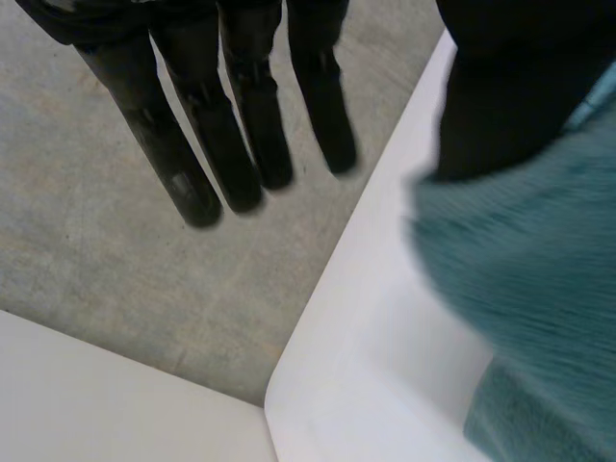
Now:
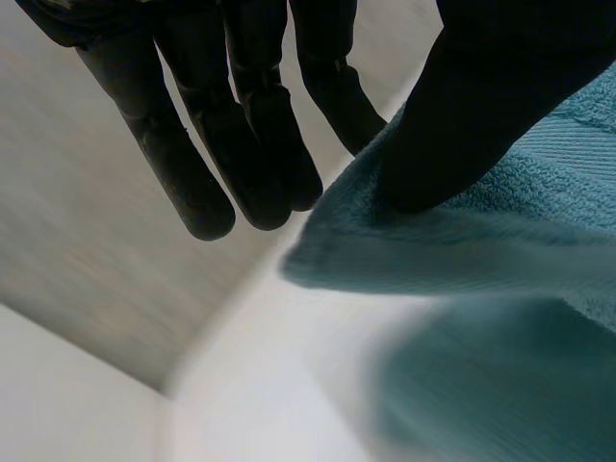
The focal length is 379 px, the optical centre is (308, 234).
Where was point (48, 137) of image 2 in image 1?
[123, 191]
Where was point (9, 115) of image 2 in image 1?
[85, 180]
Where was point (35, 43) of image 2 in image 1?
[94, 106]
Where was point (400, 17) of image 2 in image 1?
out of view
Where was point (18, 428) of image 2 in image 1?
out of view
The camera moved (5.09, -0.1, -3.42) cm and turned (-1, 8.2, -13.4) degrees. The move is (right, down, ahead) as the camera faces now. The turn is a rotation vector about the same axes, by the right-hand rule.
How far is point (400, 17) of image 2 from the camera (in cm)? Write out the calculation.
Match in image 1: out of view, so can't triangulate
Depth ≈ 67.2 cm
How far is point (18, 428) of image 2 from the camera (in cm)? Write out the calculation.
Match in image 1: out of view, so can't triangulate
Depth ≈ 34.5 cm
